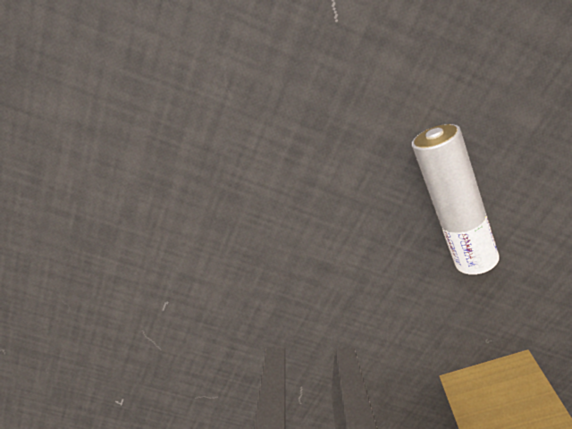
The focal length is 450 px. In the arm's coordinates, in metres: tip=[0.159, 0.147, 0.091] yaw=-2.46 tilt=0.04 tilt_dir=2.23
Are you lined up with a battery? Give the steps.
Battery: pixel (456, 197)
Spot straight below the gripper: (305, 303)
Offset right in the picture ≈ 0.043 m
Offset up in the picture ≈ 0.054 m
Picture right, in the arm's axes = (cos(yaw), sin(yaw)) = (cos(-2.46), sin(-2.46)) = (-0.777, -0.630)
Picture up, in the arm's axes = (-sin(yaw), cos(yaw)) = (0.630, -0.777)
Move = offset right * picture right + offset up * picture up = 0.043 * (-0.777, -0.630) + 0.054 * (0.630, -0.777) = (0.001, -0.069) m
Target = tip + move = (0.159, 0.147) + (0.001, -0.069) = (0.160, 0.078) m
Distance to move = sqrt(0.001^2 + (-0.069)^2) = 0.069 m
Lined up (within 0.02 m)? 0.069 >= 0.02, so no
